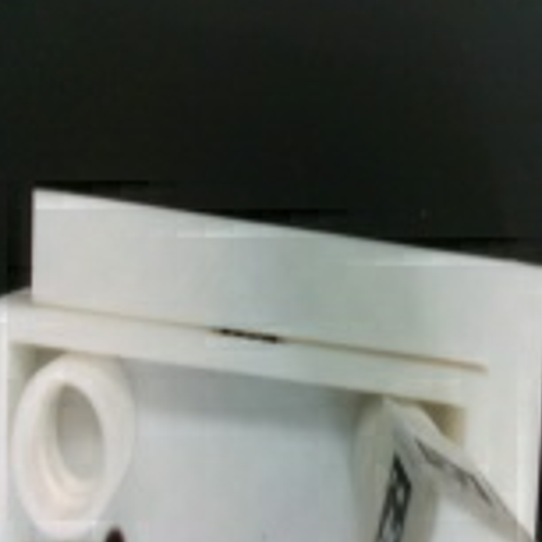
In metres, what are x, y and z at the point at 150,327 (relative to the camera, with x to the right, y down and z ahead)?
(-0.039, 0.010, 0.187)

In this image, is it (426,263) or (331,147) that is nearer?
(426,263)

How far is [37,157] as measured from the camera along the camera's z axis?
0.21 meters

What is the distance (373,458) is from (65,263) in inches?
4.18

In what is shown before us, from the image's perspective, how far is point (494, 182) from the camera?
0.21 meters

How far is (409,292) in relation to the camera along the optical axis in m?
0.19

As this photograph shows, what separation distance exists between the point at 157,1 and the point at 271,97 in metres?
0.05

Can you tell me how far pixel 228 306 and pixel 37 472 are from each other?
0.07 m

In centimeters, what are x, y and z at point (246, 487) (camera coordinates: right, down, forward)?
(-0.9, 4.7, 21.5)

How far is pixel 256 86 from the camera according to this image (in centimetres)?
21.4

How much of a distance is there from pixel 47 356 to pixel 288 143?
3.69 inches

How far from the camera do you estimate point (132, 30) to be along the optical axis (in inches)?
8.42

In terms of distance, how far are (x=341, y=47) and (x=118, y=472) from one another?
11.8cm

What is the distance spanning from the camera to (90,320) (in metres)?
0.19

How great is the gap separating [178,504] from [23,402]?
0.06 m

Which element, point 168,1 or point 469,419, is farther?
point 168,1

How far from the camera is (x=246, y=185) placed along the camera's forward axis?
0.707 feet

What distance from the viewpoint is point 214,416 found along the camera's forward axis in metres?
0.21

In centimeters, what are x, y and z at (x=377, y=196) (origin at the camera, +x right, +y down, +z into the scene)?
(4.1, -1.6, 21.5)

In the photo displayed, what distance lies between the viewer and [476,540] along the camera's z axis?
4.89 inches

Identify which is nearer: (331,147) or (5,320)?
(5,320)
